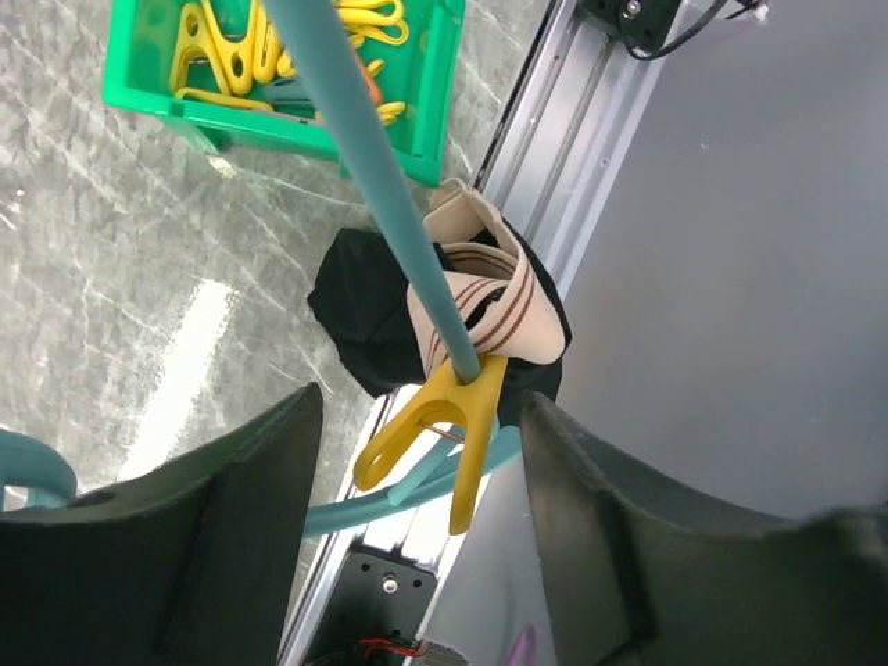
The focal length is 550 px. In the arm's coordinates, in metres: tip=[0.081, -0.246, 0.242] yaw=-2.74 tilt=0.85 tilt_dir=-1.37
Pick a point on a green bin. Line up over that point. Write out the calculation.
Green bin: pixel (418, 72)
Going straight down, the gripper lands at: (418, 398)
Gap right in the image ≈ 0.030 m
Gap up in the image ≈ 0.173 m
Image right, in the arm's axes = (cos(yaw), sin(yaw)) = (cos(-2.74), sin(-2.74)) = (-0.920, -0.391)
Image up, in the arm's axes = (-sin(yaw), cos(yaw)) = (0.391, -0.920)
Move = gap right × image right + gap up × image up = 0.030 × (-0.920, -0.391) + 0.173 × (0.391, -0.920) = (0.040, -0.171) m
New position = tip + move = (0.081, -0.246) + (0.040, -0.171) = (0.121, -0.417) m
Distance to move = √(0.040² + (-0.171)²) = 0.176 m
Lined up before the move (within 0.02 m)? 0.176 ≥ 0.02, so no
